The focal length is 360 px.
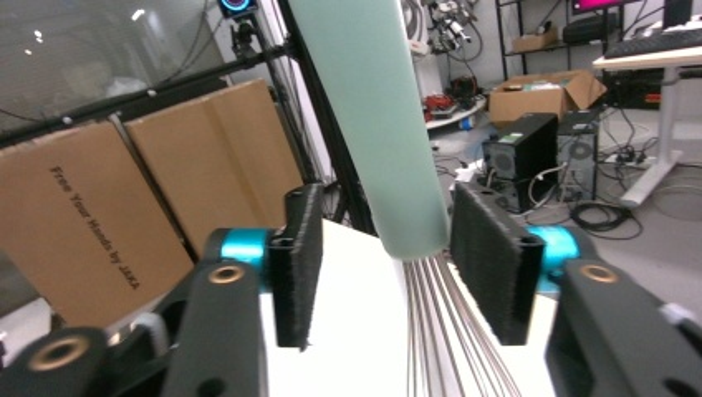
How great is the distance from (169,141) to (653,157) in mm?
2406

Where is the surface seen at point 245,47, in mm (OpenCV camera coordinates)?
(-384, -551, 1310)

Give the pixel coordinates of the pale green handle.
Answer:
(373,124)

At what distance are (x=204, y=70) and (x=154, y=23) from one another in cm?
157.4

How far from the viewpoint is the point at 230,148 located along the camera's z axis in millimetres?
1981

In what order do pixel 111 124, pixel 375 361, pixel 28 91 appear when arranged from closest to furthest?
pixel 375 361, pixel 111 124, pixel 28 91

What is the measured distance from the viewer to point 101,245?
1763mm

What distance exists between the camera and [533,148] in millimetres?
1626

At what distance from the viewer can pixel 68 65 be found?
2.159m

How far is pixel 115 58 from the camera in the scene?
2.290 meters

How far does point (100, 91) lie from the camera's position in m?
2.279

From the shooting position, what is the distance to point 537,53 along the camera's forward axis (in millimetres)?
2961

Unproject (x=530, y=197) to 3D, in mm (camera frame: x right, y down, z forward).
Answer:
(843, -1, 1684)

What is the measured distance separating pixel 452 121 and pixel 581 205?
1.399m

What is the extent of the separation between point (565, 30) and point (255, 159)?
2.305 metres

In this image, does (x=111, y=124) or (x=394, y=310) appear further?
(x=111, y=124)

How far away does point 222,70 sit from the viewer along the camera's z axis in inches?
50.68

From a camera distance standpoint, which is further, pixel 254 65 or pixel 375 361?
pixel 254 65
